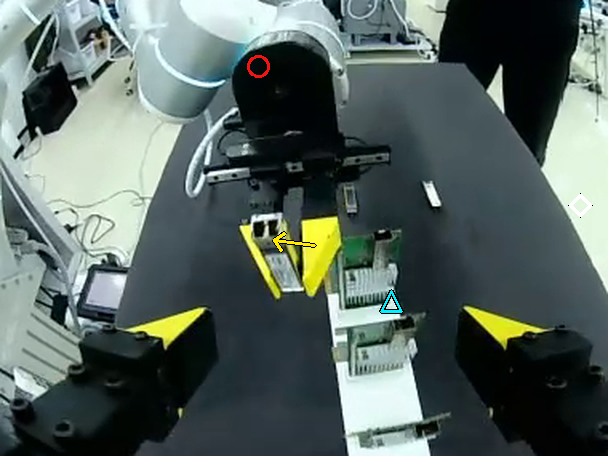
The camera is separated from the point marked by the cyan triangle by 375 millimeters.
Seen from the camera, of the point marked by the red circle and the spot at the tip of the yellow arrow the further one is the point marked by the red circle.
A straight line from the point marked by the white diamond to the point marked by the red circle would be 1812 millimeters long.
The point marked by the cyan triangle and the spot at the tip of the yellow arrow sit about 267 millimeters from each other.
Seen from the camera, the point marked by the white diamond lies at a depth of 1308 millimeters.
